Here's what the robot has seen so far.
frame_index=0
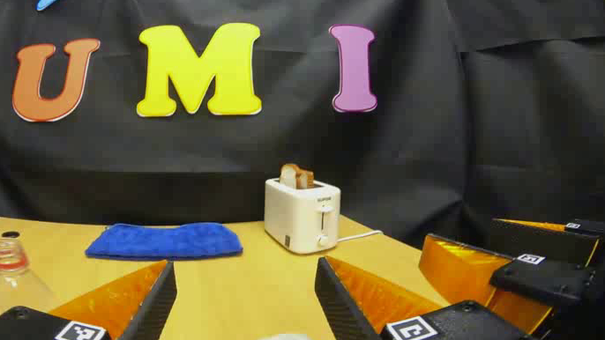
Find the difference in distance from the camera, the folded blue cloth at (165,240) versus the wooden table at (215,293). About 5.4 in
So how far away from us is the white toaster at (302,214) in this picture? About 22.6 in
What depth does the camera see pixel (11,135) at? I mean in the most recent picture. About 18.3 in
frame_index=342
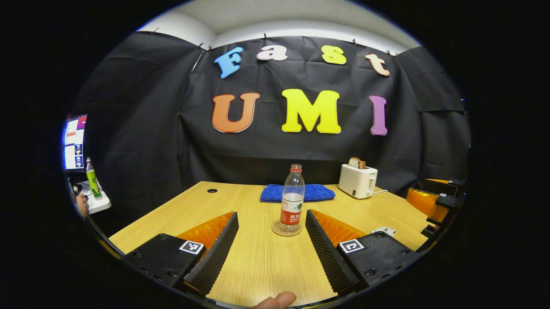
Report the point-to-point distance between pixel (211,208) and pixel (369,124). About 37.3 in
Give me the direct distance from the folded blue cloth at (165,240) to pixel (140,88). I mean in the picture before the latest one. About 17.9 in
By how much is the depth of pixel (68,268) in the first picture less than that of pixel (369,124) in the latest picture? 11.1 in
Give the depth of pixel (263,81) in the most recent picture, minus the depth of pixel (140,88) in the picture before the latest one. 5.0 in
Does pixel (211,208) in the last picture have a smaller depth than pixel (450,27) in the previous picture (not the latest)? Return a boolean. True
